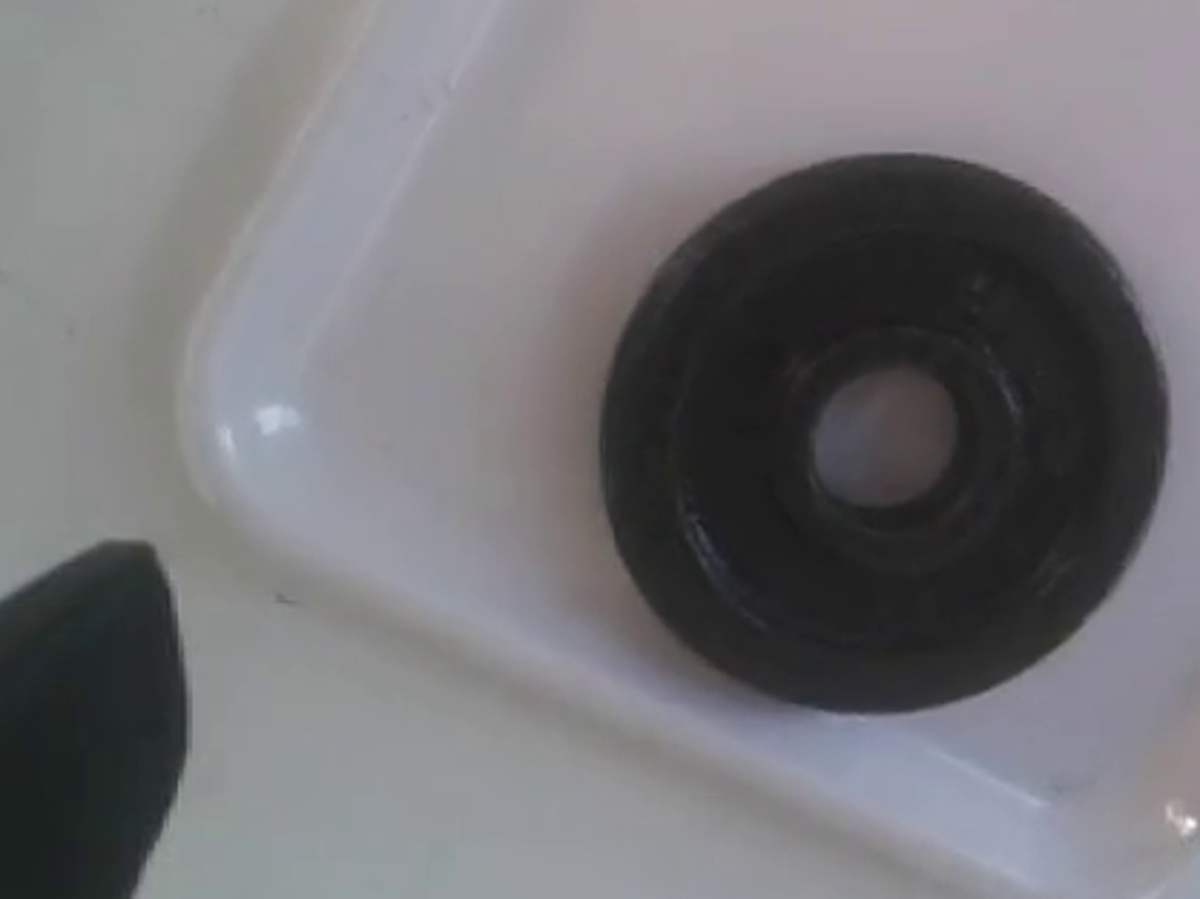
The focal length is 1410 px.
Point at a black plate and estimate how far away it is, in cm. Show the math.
Pixel: (724, 460)
Edge pixels: (624, 563), (1135, 308)
Size in the image = sqrt((1135 - 624)^2 + (563 - 308)^2) = 571 px
Physical size: about 9.5 cm
Distance = focal length * physical size / size in the image = 1410 * 9.5 / 571 = 23.5 cm
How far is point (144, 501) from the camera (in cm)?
22.8
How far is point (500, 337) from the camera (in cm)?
23.5
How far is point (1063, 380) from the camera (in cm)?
23.6
